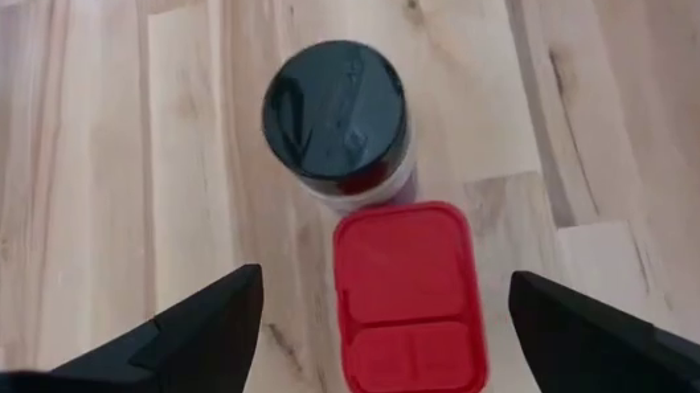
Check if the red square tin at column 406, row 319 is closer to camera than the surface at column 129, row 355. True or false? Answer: false
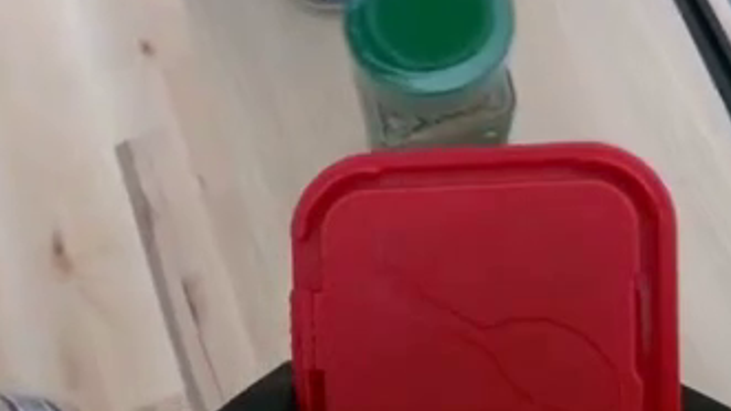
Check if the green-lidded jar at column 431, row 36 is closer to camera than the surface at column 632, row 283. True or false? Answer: false
